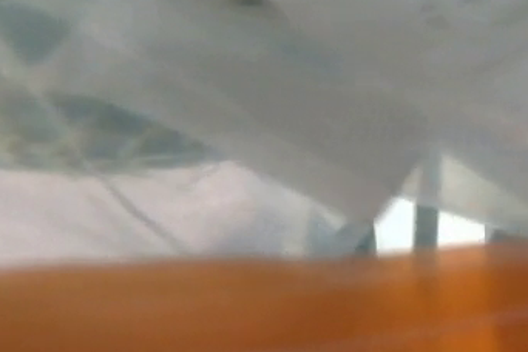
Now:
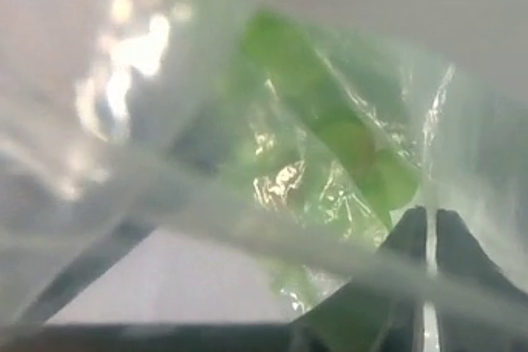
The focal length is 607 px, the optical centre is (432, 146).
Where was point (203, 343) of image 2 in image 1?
on the gripper
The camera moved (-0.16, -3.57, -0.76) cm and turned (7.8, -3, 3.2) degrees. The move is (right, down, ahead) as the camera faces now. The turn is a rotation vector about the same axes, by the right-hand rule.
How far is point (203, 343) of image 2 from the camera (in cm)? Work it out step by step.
Same point in image 1: it moves with the camera, so can't triangulate
Depth ≈ 3.4 cm
